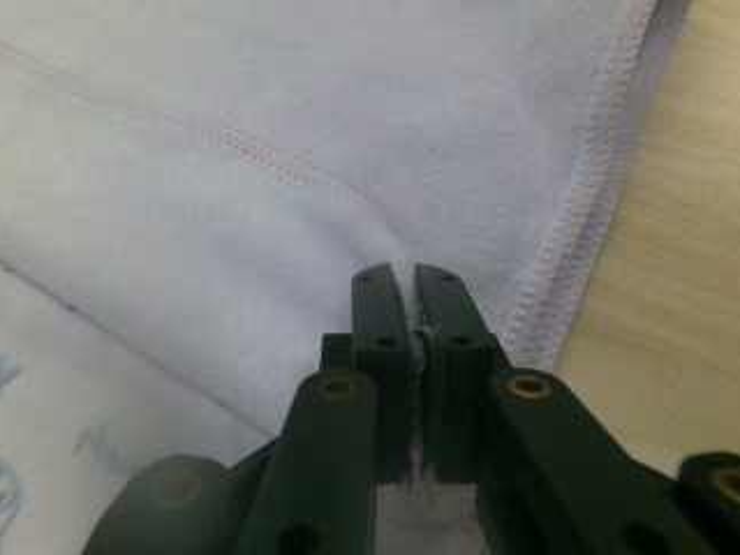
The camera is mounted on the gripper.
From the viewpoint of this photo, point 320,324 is 109 mm away.
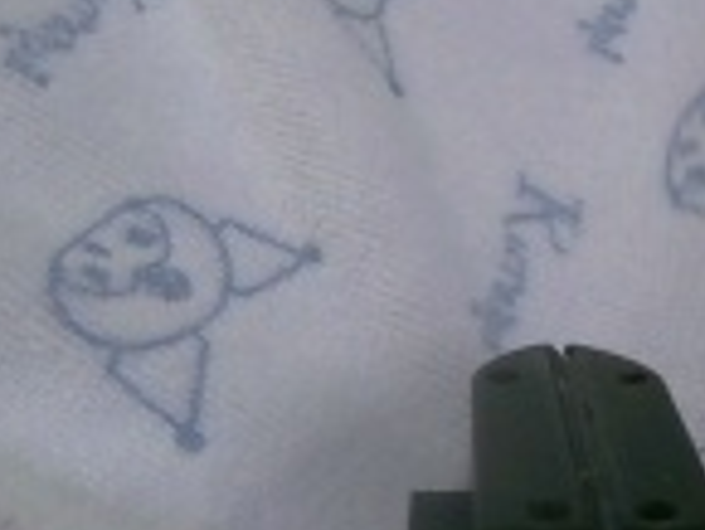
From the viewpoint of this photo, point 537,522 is 78 mm away.
